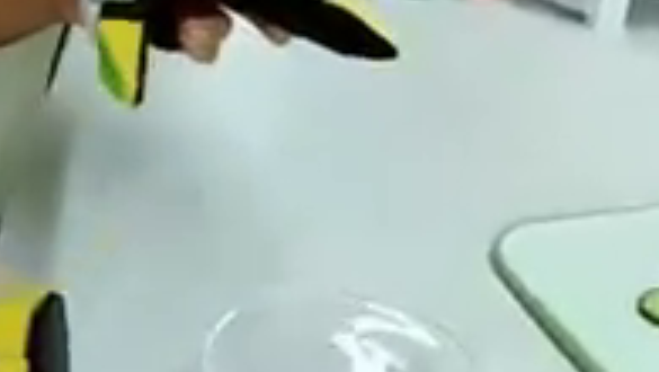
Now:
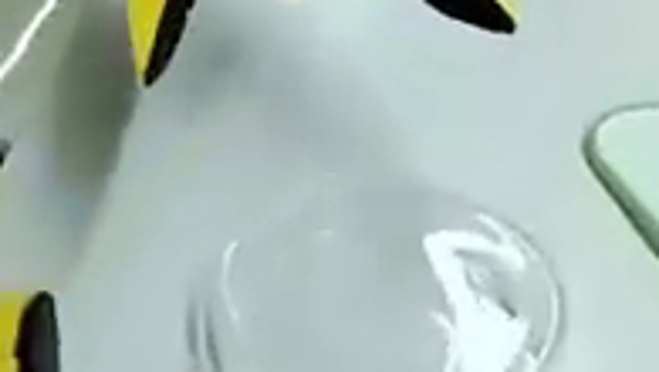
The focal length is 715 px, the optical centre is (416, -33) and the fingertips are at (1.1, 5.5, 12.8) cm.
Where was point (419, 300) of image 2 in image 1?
out of view
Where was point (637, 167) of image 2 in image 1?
[537, 272]
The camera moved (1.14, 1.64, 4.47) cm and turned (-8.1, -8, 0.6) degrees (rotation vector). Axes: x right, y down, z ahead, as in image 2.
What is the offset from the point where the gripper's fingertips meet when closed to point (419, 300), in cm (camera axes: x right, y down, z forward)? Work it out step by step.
Same point in image 1: out of view, so can't triangulate
Depth ≈ 20.9 cm
Right of the camera ≈ 0.1 cm
Down from the camera ≈ 10.6 cm
From the fingertips = (right, down, depth) - fingertips = (0.1, 10.6, 20.9) - (1.1, 5.5, 12.8) = (-1.0, 5.1, 8.1) cm
Is that point where the fingertips would close? no
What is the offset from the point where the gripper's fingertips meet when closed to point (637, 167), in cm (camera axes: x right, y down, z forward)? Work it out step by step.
Same point in image 1: (537, 272)
Lens distortion: too large to triangulate
Depth ≈ 28.8 cm
Right of the camera ≈ 9.5 cm
Down from the camera ≈ 8.6 cm
From the fingertips = (right, down, depth) - fingertips = (9.5, 8.6, 28.8) - (1.1, 5.5, 12.8) = (8.4, 3.1, 16.0) cm
Is that point where the fingertips would close? no
